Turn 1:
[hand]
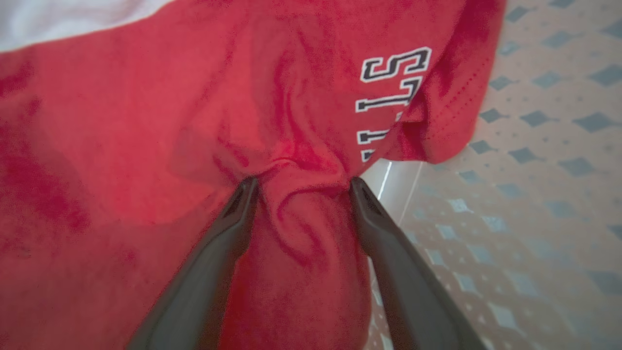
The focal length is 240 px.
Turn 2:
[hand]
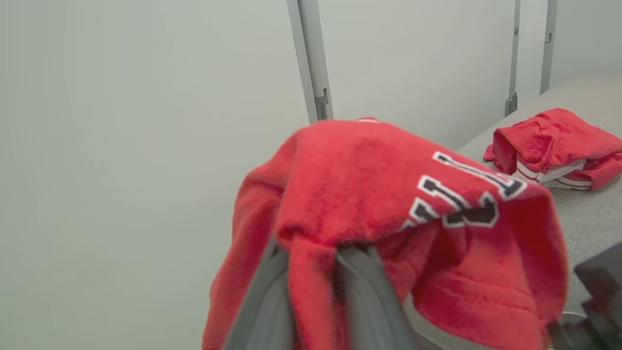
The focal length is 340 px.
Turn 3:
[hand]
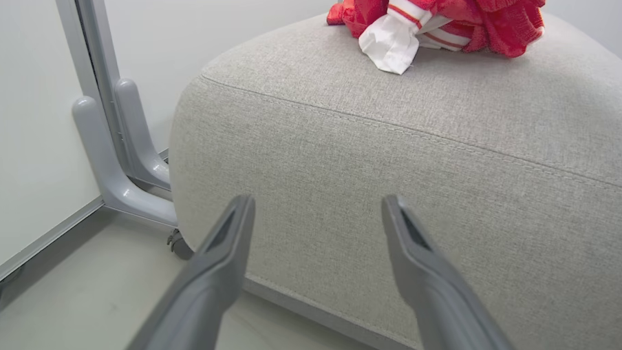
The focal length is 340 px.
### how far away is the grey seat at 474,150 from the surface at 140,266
52.1 centimetres

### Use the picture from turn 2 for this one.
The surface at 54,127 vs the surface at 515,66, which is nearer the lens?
The surface at 54,127

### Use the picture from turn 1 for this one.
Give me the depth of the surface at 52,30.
9.1 centimetres

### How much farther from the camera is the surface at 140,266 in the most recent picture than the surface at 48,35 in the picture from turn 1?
45.5 centimetres

